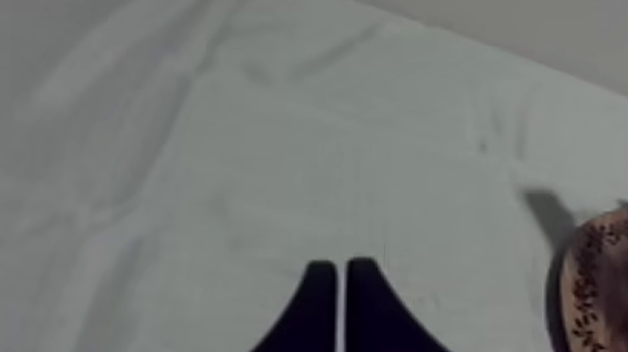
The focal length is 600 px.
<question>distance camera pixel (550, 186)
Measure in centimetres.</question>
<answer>49.5 cm</answer>
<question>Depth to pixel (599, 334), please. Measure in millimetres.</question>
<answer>365 mm</answer>
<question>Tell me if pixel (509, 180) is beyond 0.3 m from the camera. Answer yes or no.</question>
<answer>yes</answer>
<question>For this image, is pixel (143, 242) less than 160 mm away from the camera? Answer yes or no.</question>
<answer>no</answer>
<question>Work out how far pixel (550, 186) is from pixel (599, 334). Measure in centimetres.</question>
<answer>16.5 cm</answer>
